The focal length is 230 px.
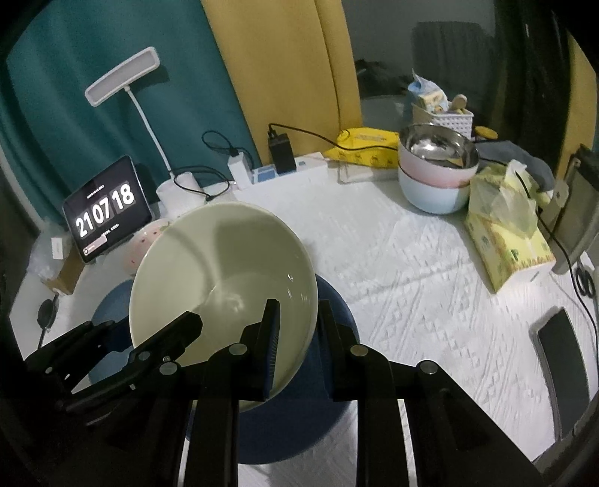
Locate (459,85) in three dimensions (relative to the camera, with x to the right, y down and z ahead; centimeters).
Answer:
(71.2, -69.6, 63.4)

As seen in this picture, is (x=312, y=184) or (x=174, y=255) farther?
(x=312, y=184)

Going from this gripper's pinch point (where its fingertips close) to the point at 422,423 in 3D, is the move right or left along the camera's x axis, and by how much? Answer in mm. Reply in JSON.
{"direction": "right", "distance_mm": 37}

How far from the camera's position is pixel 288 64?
29.9 cm

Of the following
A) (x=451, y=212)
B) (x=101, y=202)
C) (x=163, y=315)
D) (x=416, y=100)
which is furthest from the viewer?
(x=101, y=202)

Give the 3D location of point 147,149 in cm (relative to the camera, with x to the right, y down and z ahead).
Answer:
(-33.5, -21.4, 40.8)

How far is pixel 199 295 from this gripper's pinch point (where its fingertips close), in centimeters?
8.6

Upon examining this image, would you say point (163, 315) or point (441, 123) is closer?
point (163, 315)

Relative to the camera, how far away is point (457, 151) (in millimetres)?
246

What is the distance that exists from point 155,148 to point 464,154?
1.869 ft

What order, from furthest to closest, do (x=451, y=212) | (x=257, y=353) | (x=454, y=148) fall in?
1. (x=451, y=212)
2. (x=454, y=148)
3. (x=257, y=353)

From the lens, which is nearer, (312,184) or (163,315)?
(163,315)

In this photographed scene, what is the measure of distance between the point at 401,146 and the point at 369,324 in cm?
21.7

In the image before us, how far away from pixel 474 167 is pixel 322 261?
234mm

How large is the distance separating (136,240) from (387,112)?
29.26 inches

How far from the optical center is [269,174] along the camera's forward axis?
1.419ft

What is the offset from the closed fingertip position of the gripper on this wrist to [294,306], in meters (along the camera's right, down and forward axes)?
(-0.002, 0.004, 0.019)

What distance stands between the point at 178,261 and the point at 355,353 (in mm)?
132

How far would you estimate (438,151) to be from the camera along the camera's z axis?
266 millimetres

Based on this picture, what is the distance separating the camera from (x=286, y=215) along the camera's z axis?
0.37 m

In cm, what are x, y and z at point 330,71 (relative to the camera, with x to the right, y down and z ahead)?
(5.8, -29.6, 31.2)

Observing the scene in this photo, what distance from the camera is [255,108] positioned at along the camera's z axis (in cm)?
36.3

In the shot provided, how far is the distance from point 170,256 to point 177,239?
0.042ft

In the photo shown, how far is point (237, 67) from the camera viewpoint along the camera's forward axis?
0.969ft

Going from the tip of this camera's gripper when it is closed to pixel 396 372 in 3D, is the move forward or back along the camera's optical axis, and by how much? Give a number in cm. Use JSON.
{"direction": "back", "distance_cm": 6.0}

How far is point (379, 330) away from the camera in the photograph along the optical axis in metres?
0.21

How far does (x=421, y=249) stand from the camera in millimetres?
266
